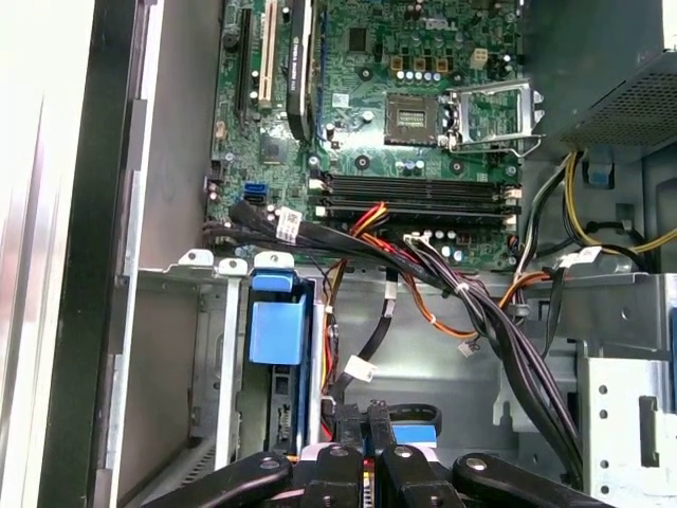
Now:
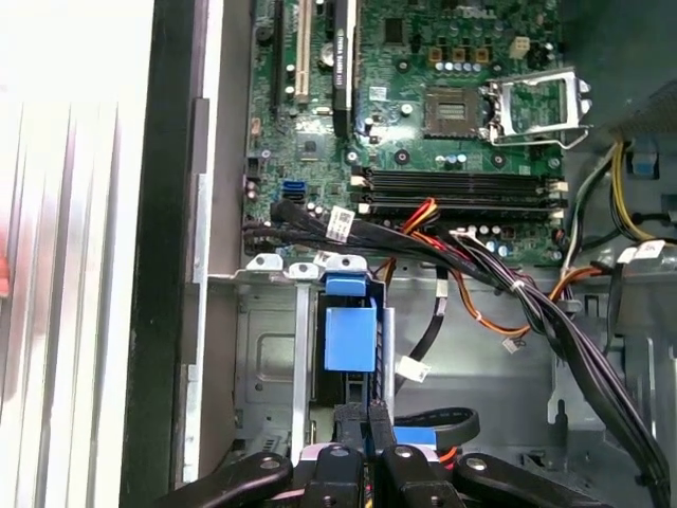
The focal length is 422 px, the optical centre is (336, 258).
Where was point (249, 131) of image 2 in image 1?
[214, 135]
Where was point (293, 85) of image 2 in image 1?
[257, 90]
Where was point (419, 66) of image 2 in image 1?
[381, 74]
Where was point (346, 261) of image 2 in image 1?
[274, 258]
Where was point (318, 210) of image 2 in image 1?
[278, 212]
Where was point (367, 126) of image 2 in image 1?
[329, 132]
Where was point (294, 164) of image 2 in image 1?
[257, 167]
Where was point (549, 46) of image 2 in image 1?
[507, 57]
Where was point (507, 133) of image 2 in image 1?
[464, 141]
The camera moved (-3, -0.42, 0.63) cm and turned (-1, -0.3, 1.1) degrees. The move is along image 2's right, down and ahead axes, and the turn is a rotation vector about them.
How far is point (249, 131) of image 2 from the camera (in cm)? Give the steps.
Match in image 1: (214, 135)
Lens distortion: small
Corrected for the turn = (214, 135) rotated by (1, 0.3, -1.1) degrees = (213, 130)
Shift in x = 213 - 249 = -36 px
Pixels from centre = 213 - 336 = -123 px
Depth = (focal length · move right - pixels from centre · move ahead) / shift = (422 · (-3) - (-123) · 0.63) / (-36) = (-1266 - (-77.49)) / (-36) = -1188.51 / (-36) = 33.0 cm
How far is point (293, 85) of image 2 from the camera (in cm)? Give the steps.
Match in image 1: (257, 90)
Lens distortion: small
Corrected for the turn = (257, 90) rotated by (1, 0.3, -1.1) degrees = (255, 83)
Shift in x = 255 - 293 = -38 px
Pixels from centre = 255 - 336 = -81 px
Depth = (focal length · move right - pixels from centre · move ahead) / shift = (422 · (-3) - (-81) · 0.63) / (-38) = (-1266 - (-51.03)) / (-38) = -1214.97 / (-38) = 32.0 cm
